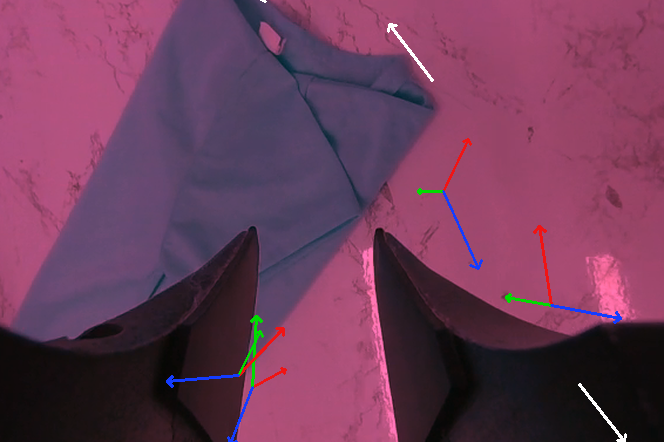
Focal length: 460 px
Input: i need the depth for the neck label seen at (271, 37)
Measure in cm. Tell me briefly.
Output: 32.4 cm, roughly.
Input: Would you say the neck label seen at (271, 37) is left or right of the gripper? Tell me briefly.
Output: The neck label seen at (271, 37)? left.
